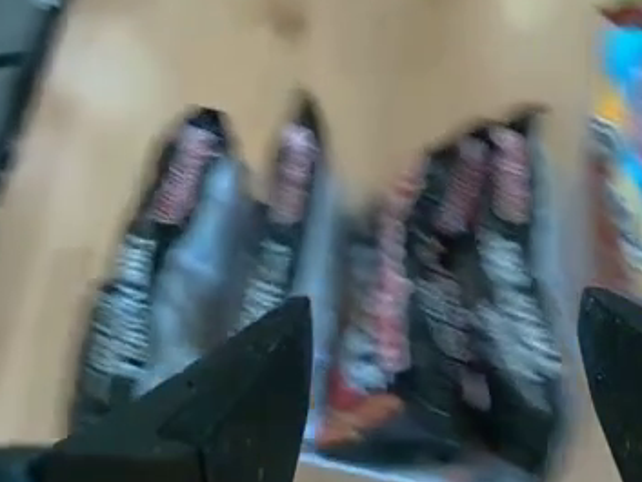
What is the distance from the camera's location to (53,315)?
386 mm

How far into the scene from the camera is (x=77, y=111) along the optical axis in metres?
0.472

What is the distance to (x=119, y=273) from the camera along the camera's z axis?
0.225 meters

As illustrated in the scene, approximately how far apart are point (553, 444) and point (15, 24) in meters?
0.575

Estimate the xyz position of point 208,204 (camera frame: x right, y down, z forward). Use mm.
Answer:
(-44, -15, 242)

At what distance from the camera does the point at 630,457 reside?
0.275 ft

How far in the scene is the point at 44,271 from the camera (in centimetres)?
40.6

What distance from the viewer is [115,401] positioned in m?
0.214

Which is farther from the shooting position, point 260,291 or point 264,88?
point 264,88

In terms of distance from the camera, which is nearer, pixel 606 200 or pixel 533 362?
pixel 533 362

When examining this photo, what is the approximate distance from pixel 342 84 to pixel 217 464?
0.364 meters

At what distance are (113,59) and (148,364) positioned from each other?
1.133 ft

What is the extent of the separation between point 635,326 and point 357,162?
293 mm

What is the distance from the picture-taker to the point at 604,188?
8.40 inches

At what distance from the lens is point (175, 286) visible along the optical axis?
0.235 metres

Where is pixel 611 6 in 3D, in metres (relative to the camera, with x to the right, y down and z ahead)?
(0.192, -0.155, 0.365)

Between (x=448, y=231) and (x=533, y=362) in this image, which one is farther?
(x=448, y=231)
